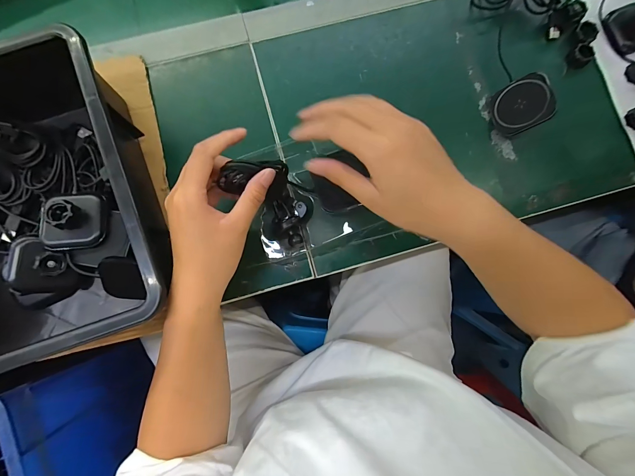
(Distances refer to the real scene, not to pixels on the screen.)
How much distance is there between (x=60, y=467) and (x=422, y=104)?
2.243 feet

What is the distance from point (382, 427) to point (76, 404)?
478 millimetres

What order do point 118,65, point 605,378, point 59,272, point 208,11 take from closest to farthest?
point 605,378 < point 59,272 < point 118,65 < point 208,11

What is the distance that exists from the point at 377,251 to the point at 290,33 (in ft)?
0.965

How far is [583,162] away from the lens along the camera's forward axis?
0.364 m

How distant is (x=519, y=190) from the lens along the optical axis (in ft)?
1.176

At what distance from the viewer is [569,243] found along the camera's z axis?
0.518 m

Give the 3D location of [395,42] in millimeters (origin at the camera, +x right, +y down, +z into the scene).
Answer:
(99, -247, 369)

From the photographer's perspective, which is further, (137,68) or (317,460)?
(137,68)

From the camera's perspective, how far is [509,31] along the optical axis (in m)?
0.373

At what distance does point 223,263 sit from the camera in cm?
24.6

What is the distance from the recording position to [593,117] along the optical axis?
36.7 centimetres

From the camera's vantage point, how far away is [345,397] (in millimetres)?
299

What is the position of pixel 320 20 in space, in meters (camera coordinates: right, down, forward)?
(0.004, -0.276, 0.371)

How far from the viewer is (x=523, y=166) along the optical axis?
0.368 meters

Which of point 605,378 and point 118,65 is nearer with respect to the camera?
point 605,378

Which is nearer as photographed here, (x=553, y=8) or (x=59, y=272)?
(x=59, y=272)

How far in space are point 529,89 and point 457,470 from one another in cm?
38.8

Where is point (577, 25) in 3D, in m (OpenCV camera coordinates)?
(0.330, -0.270, 0.372)

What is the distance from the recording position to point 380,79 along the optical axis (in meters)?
0.365

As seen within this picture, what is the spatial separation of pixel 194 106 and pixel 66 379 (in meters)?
0.452

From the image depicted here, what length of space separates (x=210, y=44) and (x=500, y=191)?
0.399 meters

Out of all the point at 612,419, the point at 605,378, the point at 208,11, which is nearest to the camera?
the point at 612,419
